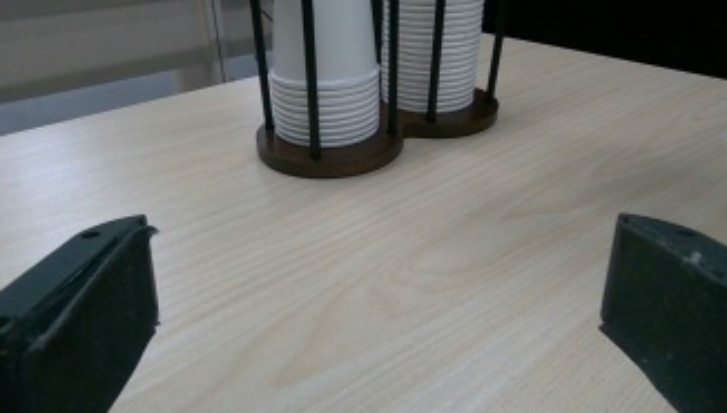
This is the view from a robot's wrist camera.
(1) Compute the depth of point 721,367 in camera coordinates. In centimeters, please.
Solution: 6.9 centimeters, roughly.
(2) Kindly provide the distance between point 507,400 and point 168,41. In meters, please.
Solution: Around 1.651 meters.
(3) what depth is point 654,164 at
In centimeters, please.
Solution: Its depth is about 33.1 centimeters.
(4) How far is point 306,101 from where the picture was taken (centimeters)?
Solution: It's 30.4 centimeters away.
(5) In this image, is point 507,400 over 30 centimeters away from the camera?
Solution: Nope.
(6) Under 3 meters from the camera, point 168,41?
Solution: Yep.
